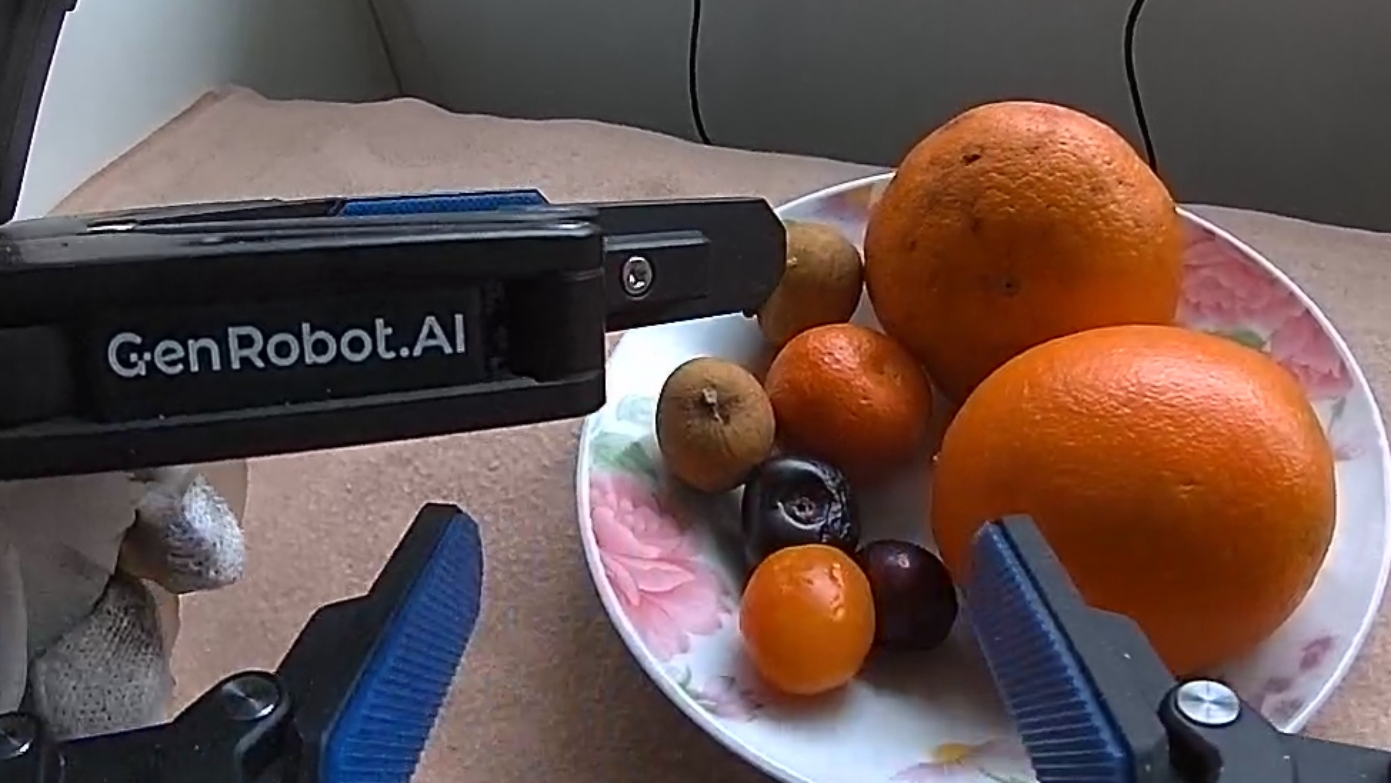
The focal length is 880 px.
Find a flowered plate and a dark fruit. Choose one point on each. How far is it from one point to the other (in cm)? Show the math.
Flowered plate: at (914, 746), depth: about 13.3 cm
Dark fruit: at (796, 502), depth: about 16.8 cm
Offset across the image: about 4.1 cm
Depth offset = 16.8 - 13.3 = 3.5 cm
Straight-line distance = sqrt(offset across the image^2 + depth offset^2) = sqrt(4.1^2 + 3.5^2) = 5.4 cm
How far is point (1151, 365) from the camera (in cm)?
13.2
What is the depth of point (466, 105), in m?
0.580
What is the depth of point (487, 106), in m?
0.569
